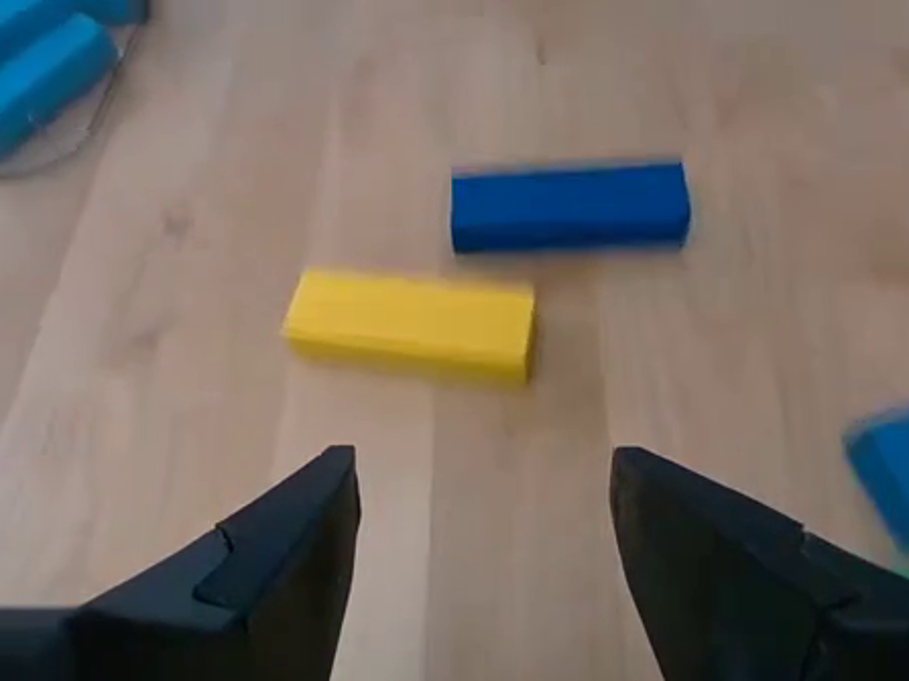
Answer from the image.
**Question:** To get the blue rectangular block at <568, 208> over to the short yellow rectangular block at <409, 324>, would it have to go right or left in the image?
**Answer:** Left.

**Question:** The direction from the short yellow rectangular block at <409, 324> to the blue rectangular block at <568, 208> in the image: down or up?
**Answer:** Up.

